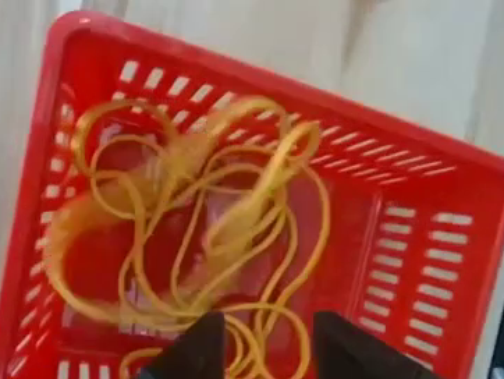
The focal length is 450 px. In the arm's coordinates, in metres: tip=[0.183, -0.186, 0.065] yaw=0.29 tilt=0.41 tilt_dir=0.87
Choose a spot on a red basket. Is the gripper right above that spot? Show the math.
Red basket: at (418, 265)
Going straight down, the gripper lands at: (202, 285)
Error right in the image ≈ 0.085 m
Error up in the image ≈ 0.005 m
Image right, in the arm's axes = (cos(yaw), sin(yaw)) = (cos(0.29), sin(0.29)) = (0.958, 0.286)
Image up, in the arm's axes = (-sin(yaw), cos(yaw)) = (-0.286, 0.958)
Move = error right * image right + error up * image up = 0.085 * (0.958, 0.286) + 0.005 * (-0.286, 0.958) = (0.080, 0.029) m
Goal = tip + move = (0.183, -0.186) + (0.080, 0.029) = (0.263, -0.157) m
Length of the move = sqrt(0.080^2 + 0.029^2) = 0.085 m
Lined up (within 0.02 m)? 0.085 >= 0.02, so no
